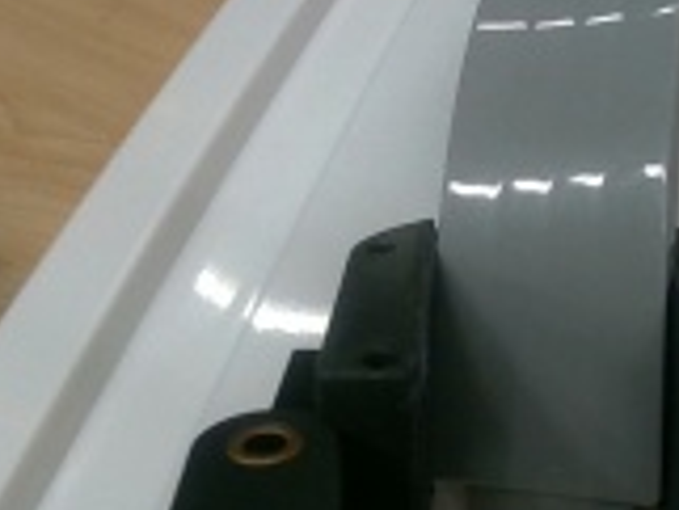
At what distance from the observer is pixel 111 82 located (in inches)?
15.70

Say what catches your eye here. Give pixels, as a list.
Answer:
- grey handle (563, 153)

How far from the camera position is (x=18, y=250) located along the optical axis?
1.130ft

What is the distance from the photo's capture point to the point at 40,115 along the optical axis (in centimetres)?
39.4

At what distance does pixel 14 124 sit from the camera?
1.289 ft

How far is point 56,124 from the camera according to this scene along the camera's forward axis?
15.26 inches

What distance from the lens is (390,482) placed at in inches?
2.92
